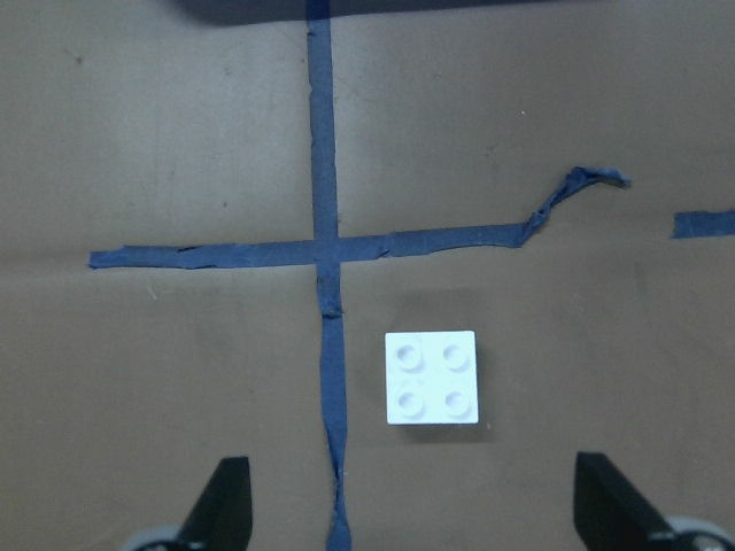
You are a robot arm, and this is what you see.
Camera distance of the surface at x=54, y=172, in centimeters? A rough figure will do. Don't use digits.
Answer:
Twenty-three centimetres.
So how far is the surface at x=54, y=172 from the surface at x=268, y=31, in centimeters? A rough figure will do. Don't use digits.
Answer:
Eleven centimetres.
Report the point-to-point distance between the surface at x=281, y=365 and the surface at x=134, y=46. [centimeters] A rough figure will do. Don't use digits.
Answer:
Sixteen centimetres.
Camera-to-surface at x=176, y=29 range, in centimeters? A rough figure will do. Don't use digits.
Answer:
Twenty-four centimetres.
Compute the norm of the vector from the surface at x=24, y=449 to the surface at x=182, y=482. [centimeters] A rough figure will do. Don't use digits.
Answer:
Seven centimetres.
How far away from the viewer does the surface at x=24, y=449 sit, in centimeters? A rough figure will do. Don't use digits.
Answer:
Twenty-two centimetres.
